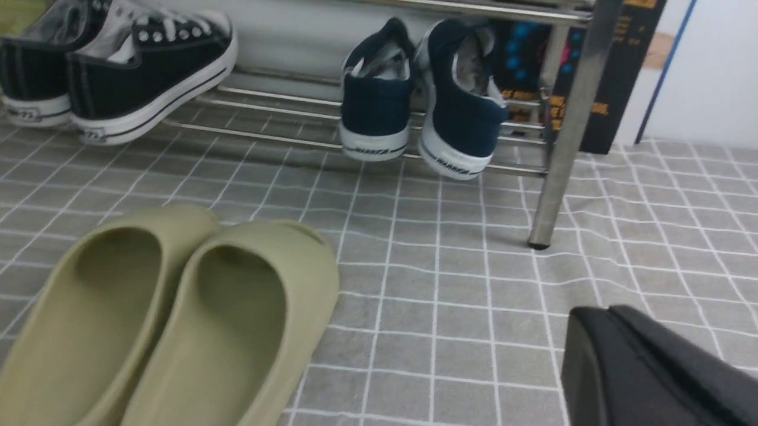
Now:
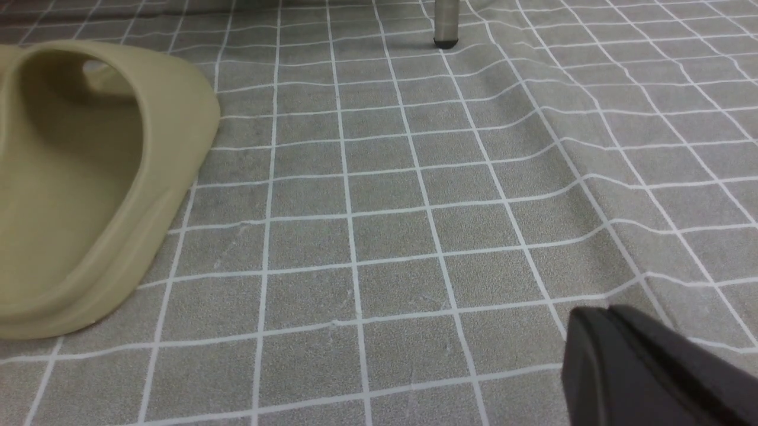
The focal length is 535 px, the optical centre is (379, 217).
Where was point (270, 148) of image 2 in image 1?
[373, 333]
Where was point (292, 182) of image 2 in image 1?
[387, 376]
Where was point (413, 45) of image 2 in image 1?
[509, 240]
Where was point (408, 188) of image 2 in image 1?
[485, 405]
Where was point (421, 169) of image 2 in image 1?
[499, 385]
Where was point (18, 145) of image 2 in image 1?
[188, 315]
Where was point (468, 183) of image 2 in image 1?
[538, 411]
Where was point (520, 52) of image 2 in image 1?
[604, 269]
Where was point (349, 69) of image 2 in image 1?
[450, 257]
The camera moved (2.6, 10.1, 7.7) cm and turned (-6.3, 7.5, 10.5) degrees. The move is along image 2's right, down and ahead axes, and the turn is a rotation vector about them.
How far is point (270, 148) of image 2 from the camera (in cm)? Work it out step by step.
Same point in image 1: (373, 333)
Lens distortion: small
Corrected for the turn = (373, 333) rotated by (6.3, -7.5, -10.5) degrees = (319, 279)
Disparity in y = 279 - 148 = 131 px
Pixels from centre = 279 - 217 = 62 px
Depth = (focal length * move down - pixels from centre * move ahead) / disparity = (535 * 10.1 - 62 * 7.7) / 131 = (5403.5 - 477.4) / 131 = 4926.1 / 131 = 37.6 cm
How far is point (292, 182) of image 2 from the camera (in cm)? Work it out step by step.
Same point in image 1: (387, 376)
Lens distortion: small
Corrected for the turn = (387, 376) rotated by (6.3, -7.5, -10.5) degrees = (341, 317)
Disparity in y = 317 - 182 = 135 px
Pixels from centre = 317 - 217 = 100 px
Depth = (focal length * move down - pixels from centre * move ahead) / disparity = (535 * 10.1 - 100 * 7.7) / 135 = (5403.5 - 770) / 135 = 4633.5 / 135 = 34.3 cm
